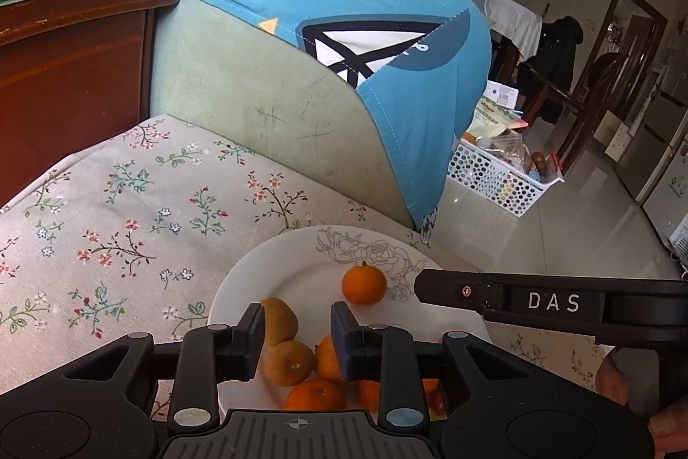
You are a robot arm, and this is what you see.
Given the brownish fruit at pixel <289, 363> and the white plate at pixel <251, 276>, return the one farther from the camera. white plate
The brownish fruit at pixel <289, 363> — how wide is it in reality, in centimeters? 3.1
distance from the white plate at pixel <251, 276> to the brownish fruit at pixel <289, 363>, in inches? 2.9
